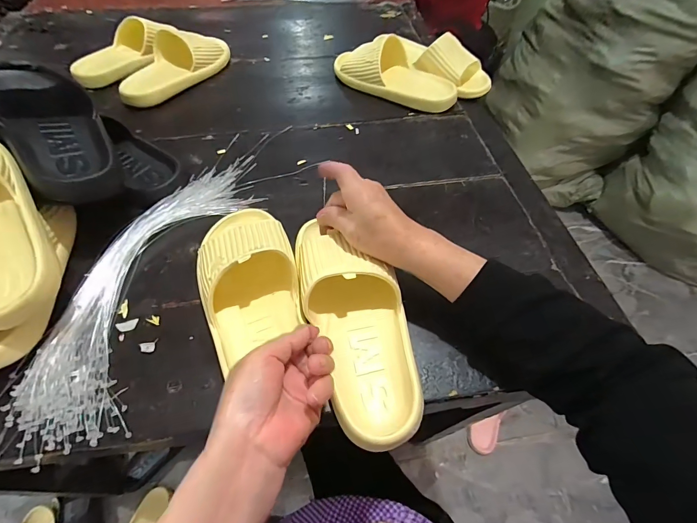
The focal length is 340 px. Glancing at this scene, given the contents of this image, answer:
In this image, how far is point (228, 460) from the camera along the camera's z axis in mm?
206

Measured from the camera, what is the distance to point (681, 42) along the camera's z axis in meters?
1.198

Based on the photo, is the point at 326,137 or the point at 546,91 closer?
the point at 326,137

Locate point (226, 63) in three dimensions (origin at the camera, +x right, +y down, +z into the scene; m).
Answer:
(-0.246, -0.397, 0.681)

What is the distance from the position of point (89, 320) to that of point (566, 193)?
1.909m

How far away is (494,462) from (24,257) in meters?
1.258

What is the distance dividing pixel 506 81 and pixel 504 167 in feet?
4.796

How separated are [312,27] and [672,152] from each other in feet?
4.625

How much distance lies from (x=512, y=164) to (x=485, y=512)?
104.1 centimetres

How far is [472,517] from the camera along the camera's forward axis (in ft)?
3.246

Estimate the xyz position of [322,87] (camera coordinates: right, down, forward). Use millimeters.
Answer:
(-51, -338, 664)

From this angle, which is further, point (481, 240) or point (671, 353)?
point (481, 240)

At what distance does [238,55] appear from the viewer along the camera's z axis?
28.62 inches

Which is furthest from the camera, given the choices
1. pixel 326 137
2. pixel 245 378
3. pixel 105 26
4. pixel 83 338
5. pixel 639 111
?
pixel 639 111

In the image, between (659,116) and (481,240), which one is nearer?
(481,240)

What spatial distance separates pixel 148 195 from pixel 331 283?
28.1 centimetres

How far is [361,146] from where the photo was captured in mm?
546

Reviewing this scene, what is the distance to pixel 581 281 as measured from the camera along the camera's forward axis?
0.408 metres

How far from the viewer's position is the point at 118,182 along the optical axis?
15.37 inches

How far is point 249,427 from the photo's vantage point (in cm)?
21.4

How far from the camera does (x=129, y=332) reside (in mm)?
340

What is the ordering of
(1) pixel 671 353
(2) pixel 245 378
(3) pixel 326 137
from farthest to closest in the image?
(3) pixel 326 137, (1) pixel 671 353, (2) pixel 245 378

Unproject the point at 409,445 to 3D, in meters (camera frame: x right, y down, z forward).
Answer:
(0.195, 0.588, 1.087)
